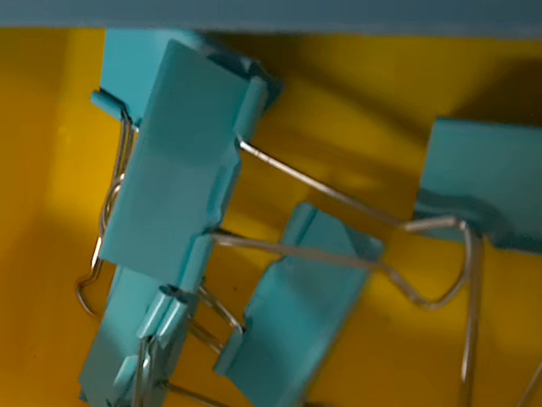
Is pixel [391, 361] out past 10 inches from the camera?

no

Is pixel [163, 349] out past 3 inches from the camera?

yes

Is pixel [415, 379] out past 9.8 inches from the camera?

no

Is pixel [537, 143] out past 8.9 inches from the camera?

no

Is pixel [310, 113] out past 3 inches from the camera?

yes

Is pixel [200, 185] out past 3 inches from the camera?

yes

